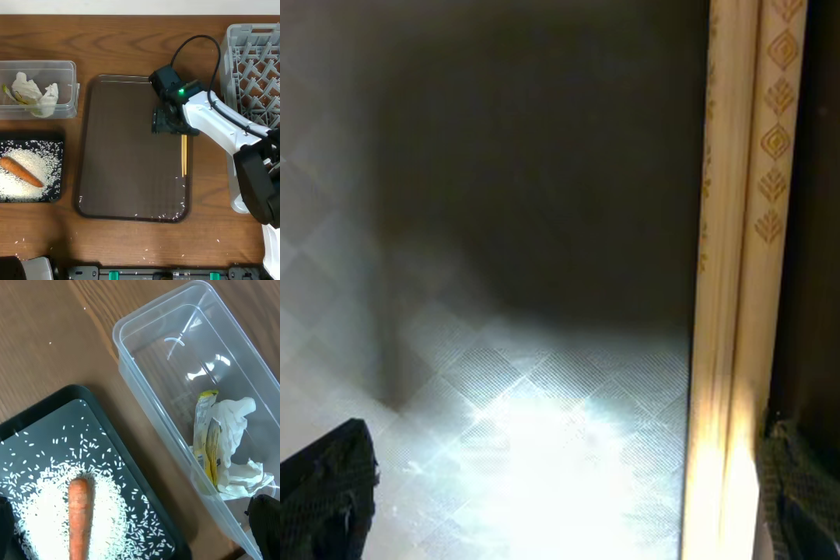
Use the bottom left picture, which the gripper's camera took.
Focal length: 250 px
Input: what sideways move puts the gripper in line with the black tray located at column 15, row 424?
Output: left 5.6 inches
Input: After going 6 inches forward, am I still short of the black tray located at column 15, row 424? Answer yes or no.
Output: yes
